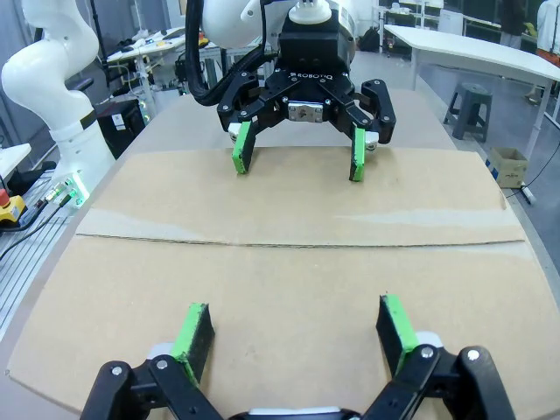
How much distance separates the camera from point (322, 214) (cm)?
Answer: 22.4cm.
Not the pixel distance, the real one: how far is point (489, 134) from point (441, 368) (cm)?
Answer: Around 287.6cm, point to point.
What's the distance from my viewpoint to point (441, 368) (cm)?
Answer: Roughly 8.5cm from the viewpoint.
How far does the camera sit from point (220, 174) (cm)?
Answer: Close to 26.6cm.
